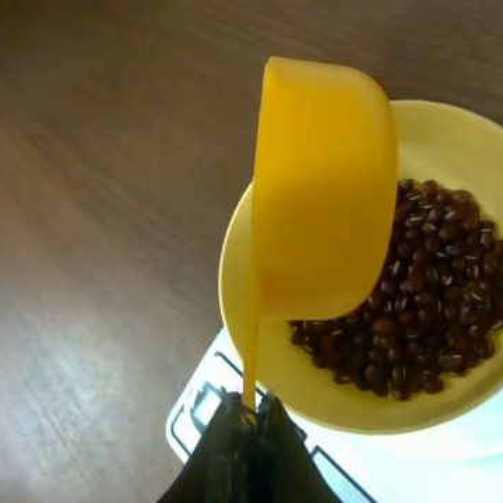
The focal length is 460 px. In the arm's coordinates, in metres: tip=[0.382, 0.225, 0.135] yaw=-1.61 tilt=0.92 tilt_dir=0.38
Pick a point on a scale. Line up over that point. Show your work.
Scale: pixel (482, 458)
Going straight down, the gripper lands at: (344, 423)
Offset right in the image ~ 0.034 m
Offset up in the image ~ -0.012 m
Image right, in the arm's axes = (cos(yaw), sin(yaw)) = (cos(-1.61), sin(-1.61)) = (-0.039, -0.999)
Image up, in the arm's axes = (-sin(yaw), cos(yaw)) = (0.999, -0.039)
Move = offset right * image right + offset up * image up = 0.034 * (-0.039, -0.999) + (-0.012) * (0.999, -0.039) = (-0.013, -0.033) m
Goal = tip + move = (0.382, 0.225) + (-0.013, -0.033) = (0.369, 0.192) m
Length of the move = sqrt((-0.013)**2 + (-0.033)**2) = 0.035 m
Lined up already (within 0.02 m)? 0.035 >= 0.02, so no
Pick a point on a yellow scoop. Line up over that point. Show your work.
Yellow scoop: pixel (324, 193)
Going straight down, the gripper lands at: (344, 423)
Offset right in the image ~ 0.017 m (measured in the arm's xy plane; from this camera angle, the point appears left of the landing spot)
Offset up in the image ~ 0.049 m
Image right, in the arm's axes = (cos(yaw), sin(yaw)) = (cos(-1.61), sin(-1.61)) = (-0.039, -0.999)
Image up, in the arm's axes = (-sin(yaw), cos(yaw)) = (0.999, -0.039)
Move = offset right * image right + offset up * image up = 0.017 * (-0.039, -0.999) + 0.049 * (0.999, -0.039) = (0.048, -0.019) m
Goal = tip + move = (0.382, 0.225) + (0.048, -0.019) = (0.430, 0.206) m
Length of the move = sqrt(0.048**2 + (-0.019)**2) = 0.052 m
Lined up already (within 0.02 m)? 0.052 >= 0.02, so no
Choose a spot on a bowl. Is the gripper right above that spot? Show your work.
Bowl: pixel (458, 151)
Going straight down, the gripper lands at: (344, 423)
Offset right in the image ~ 0.046 m
Offset up in the image ~ 0.096 m
Image right, in the arm's axes = (cos(yaw), sin(yaw)) = (cos(-1.61), sin(-1.61)) = (-0.039, -0.999)
Image up, in the arm's axes = (-sin(yaw), cos(yaw)) = (0.999, -0.039)
Move = offset right * image right + offset up * image up = 0.046 * (-0.039, -0.999) + 0.096 * (0.999, -0.039) = (0.094, -0.050) m
Goal = tip + move = (0.382, 0.225) + (0.094, -0.050) = (0.476, 0.175) m
Length of the move = sqrt(0.094**2 + (-0.050)**2) = 0.106 m
Lined up (within 0.02 m)? 0.106 >= 0.02, so no
